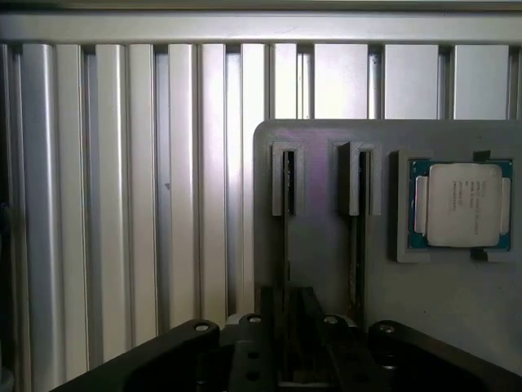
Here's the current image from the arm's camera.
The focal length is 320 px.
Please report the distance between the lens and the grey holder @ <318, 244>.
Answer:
0.174 meters
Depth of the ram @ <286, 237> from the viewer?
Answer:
0.162 meters
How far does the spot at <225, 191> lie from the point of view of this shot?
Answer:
0.181 meters
